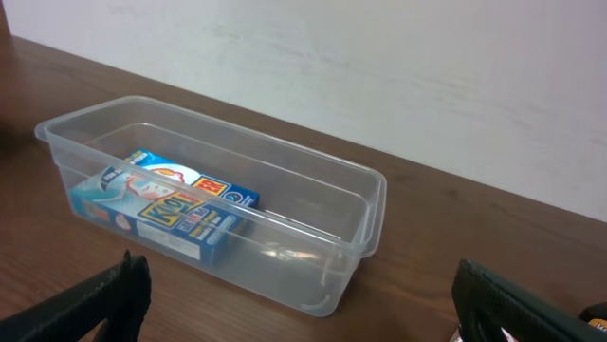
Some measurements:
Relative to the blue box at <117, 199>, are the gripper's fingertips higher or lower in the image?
lower

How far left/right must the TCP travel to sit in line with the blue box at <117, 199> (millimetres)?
179 mm left

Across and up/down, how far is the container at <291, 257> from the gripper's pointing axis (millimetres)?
8 mm left, then 95 mm down

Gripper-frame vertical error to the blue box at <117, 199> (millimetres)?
77 mm down

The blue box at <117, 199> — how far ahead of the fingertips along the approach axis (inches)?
7.3 in

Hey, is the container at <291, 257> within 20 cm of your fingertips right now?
yes

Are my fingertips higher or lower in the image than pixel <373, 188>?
lower

